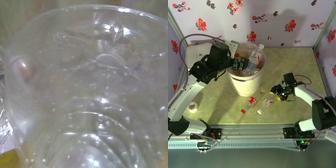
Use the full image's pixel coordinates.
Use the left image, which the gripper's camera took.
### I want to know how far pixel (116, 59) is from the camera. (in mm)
Around 101 mm.

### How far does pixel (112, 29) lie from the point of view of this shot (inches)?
Around 4.0 in.

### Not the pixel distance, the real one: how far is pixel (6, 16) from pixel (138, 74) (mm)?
Around 106 mm.

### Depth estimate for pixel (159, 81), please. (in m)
Around 0.096 m.

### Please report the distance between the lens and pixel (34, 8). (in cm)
Around 13.1 cm.

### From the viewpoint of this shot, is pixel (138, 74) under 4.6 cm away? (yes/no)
No.

